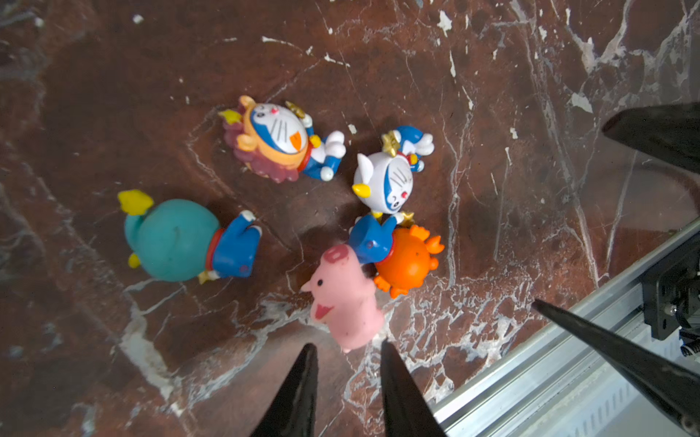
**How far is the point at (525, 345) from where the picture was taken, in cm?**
19.3 centimetres

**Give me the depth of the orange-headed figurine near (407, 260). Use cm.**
12.0 centimetres

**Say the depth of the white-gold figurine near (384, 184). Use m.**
0.112 metres

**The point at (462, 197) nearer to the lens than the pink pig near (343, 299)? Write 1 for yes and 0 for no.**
0

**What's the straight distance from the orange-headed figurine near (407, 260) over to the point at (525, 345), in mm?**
152 millimetres

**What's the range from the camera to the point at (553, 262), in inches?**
7.7 inches

